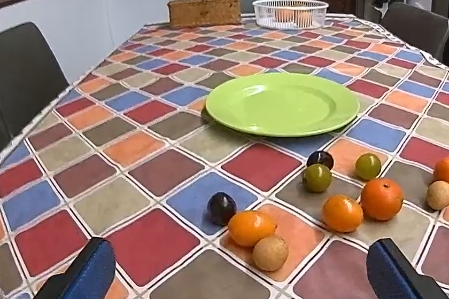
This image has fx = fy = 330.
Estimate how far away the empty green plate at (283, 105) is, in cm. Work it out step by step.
Actual size ≈ 22.2 cm
Opposite edges: (204, 105), (360, 105)
Size in the image = 360 - 204 = 156 px
Depth = focal length * actual size / size in the image = 330 * 22.2 / 156 = 47.0 cm
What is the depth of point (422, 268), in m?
0.23
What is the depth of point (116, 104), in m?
0.54
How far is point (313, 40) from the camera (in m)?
0.86
